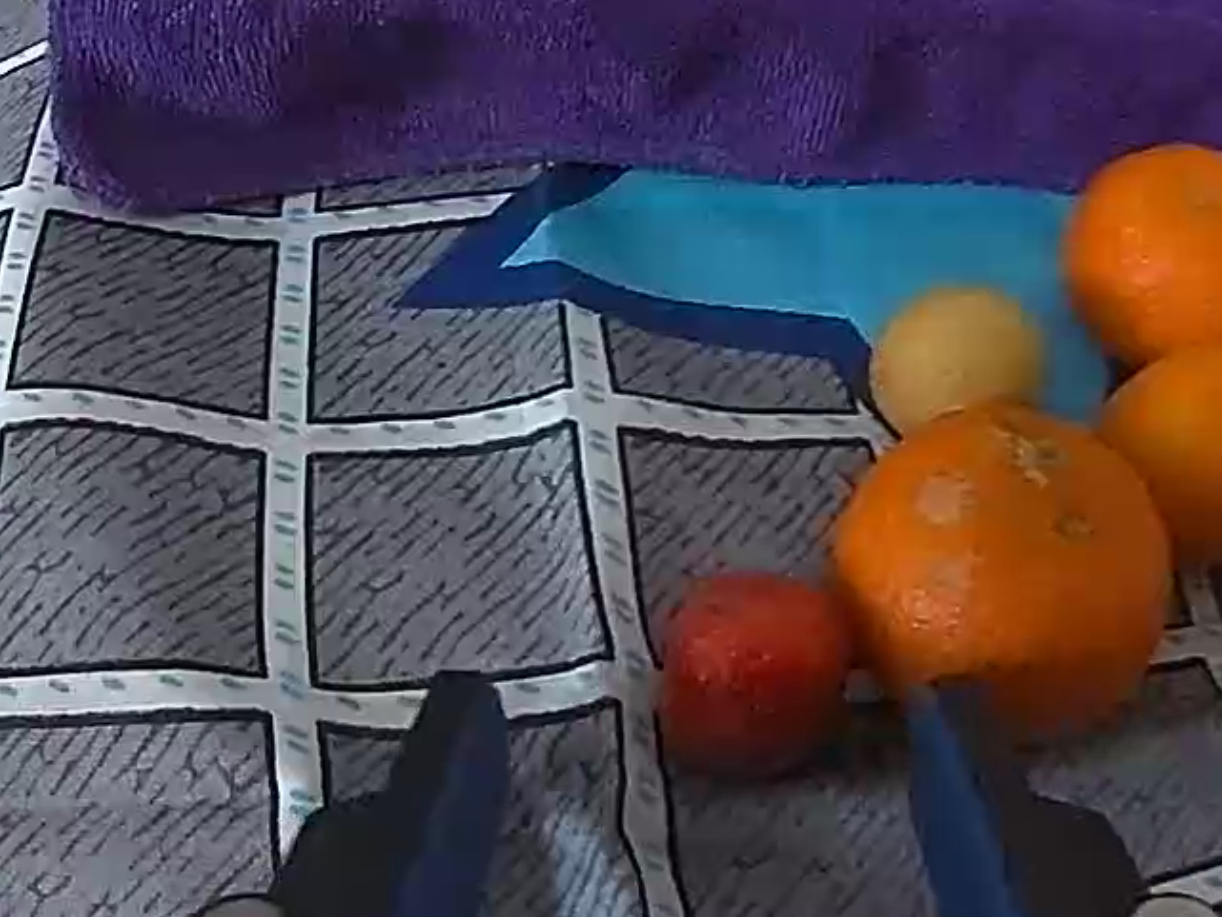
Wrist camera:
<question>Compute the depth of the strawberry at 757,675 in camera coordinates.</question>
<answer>0.123 m</answer>
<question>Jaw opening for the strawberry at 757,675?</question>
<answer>0.021 m</answer>
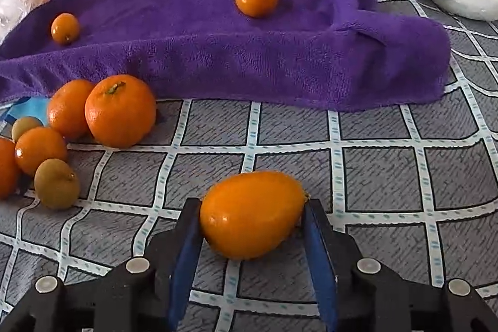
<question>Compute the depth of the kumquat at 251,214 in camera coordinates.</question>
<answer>0.103 m</answer>
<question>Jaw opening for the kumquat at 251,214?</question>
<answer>0.041 m</answer>
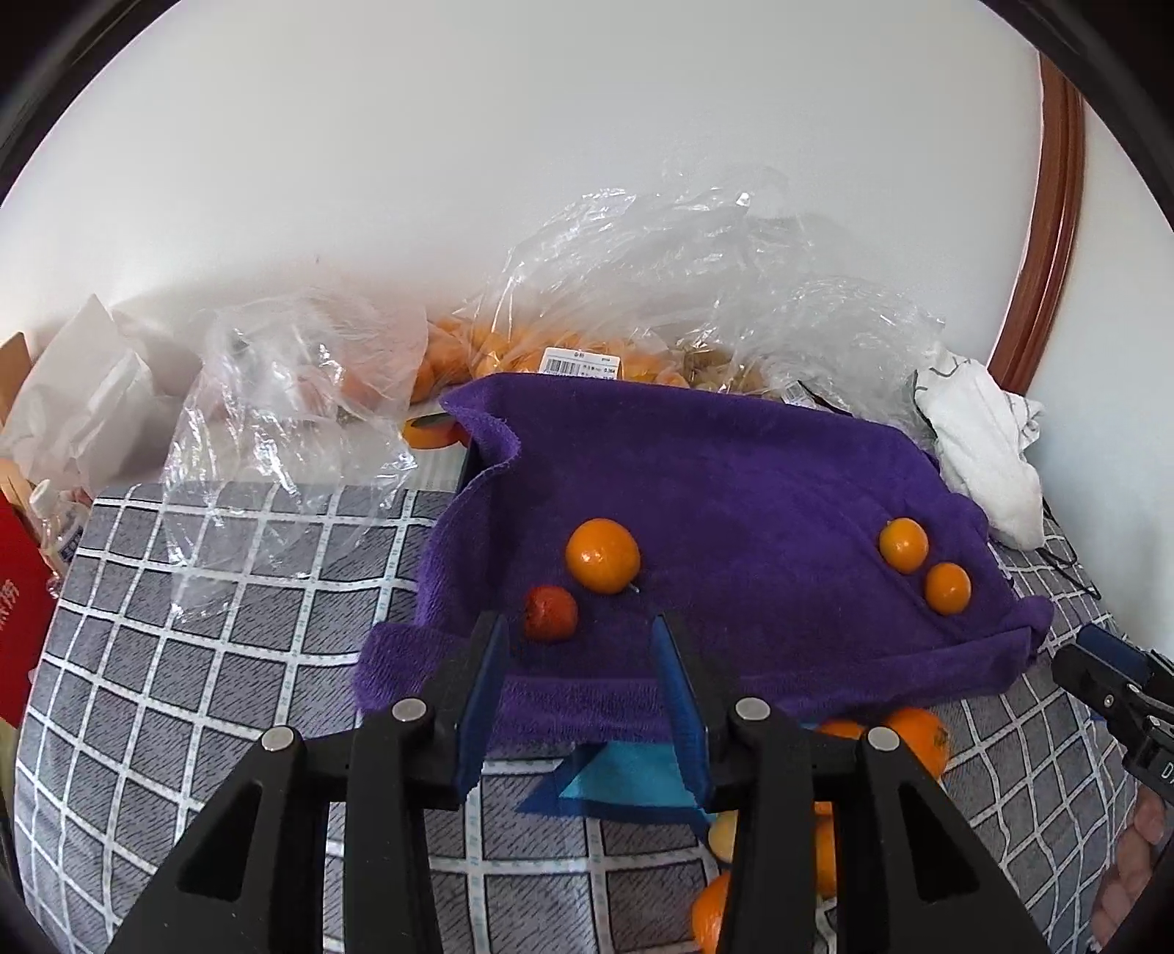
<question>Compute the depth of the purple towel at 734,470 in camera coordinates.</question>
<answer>0.282 m</answer>
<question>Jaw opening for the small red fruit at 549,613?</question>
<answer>0.021 m</answer>
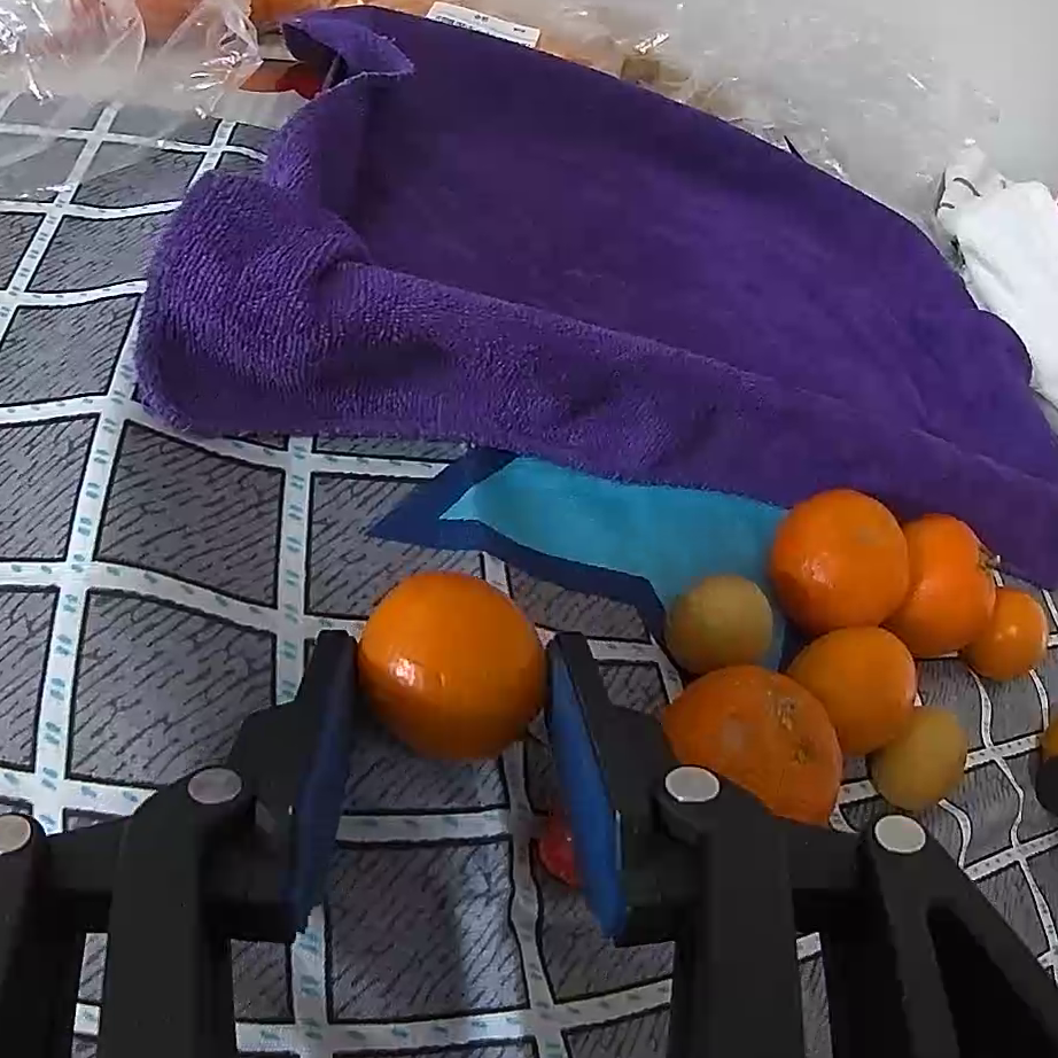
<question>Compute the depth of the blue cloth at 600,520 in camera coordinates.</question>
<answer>0.168 m</answer>
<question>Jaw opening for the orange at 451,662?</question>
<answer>0.032 m</answer>
